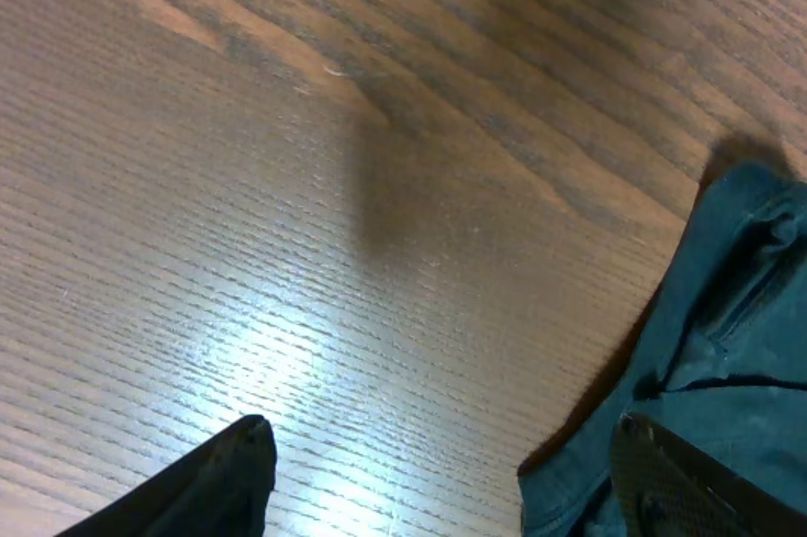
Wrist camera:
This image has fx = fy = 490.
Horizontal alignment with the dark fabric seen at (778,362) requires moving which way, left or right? right
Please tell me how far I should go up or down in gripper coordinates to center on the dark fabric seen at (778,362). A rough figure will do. down: 58 mm
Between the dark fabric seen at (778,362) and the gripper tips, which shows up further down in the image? the gripper tips
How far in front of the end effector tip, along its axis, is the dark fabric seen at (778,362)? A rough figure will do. approximately 101 mm
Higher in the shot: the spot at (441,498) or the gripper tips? the gripper tips
